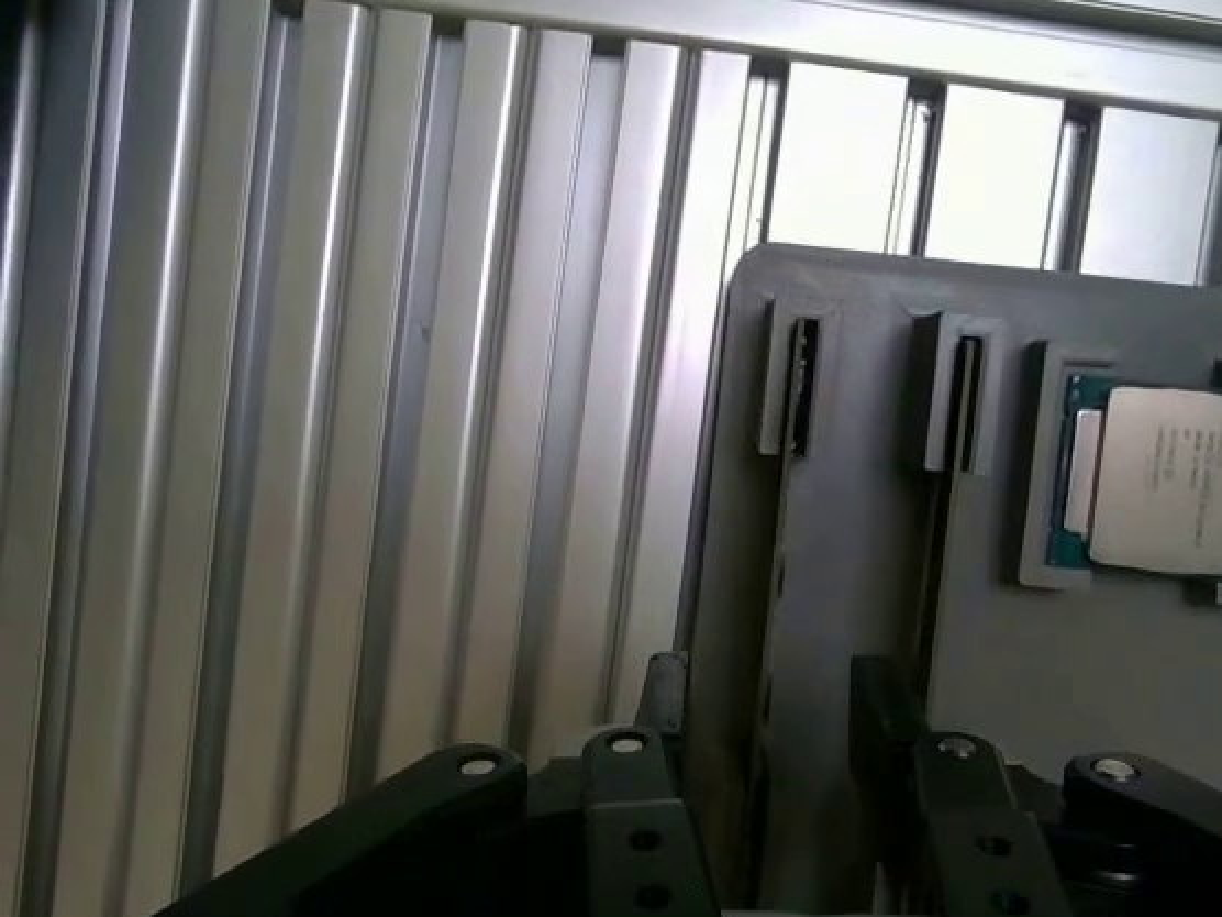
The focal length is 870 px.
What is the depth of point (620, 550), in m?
0.219
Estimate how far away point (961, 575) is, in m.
0.212
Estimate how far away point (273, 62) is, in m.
0.214
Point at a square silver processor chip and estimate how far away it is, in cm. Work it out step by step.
Location: (1179, 454)
Endpoints: (1166, 573), (1188, 392)
Span in pixels = √((1188 − 1166)² + (573 − 392)²) = 182 px
Physical span ≈ 4.2 cm
Distance from the camera = focal length × physical span ÷ span in pixels = 870 × 4.2 ÷ 182 = 20.1 cm
